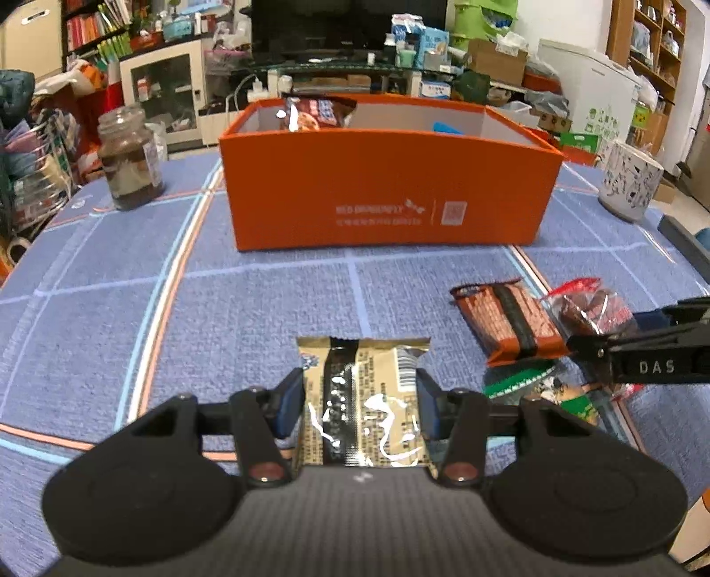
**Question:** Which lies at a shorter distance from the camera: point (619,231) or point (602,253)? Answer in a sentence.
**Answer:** That would be point (602,253).

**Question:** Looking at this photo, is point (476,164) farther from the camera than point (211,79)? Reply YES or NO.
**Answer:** NO

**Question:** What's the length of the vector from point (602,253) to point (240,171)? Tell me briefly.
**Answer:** Around 38.0 cm, point to point.

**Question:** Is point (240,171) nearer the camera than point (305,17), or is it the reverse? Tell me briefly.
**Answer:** point (240,171)

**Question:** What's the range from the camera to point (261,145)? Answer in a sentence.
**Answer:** It's roughly 20.7 cm from the lens.

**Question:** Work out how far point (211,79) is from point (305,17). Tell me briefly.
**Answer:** 57.4 cm or so.

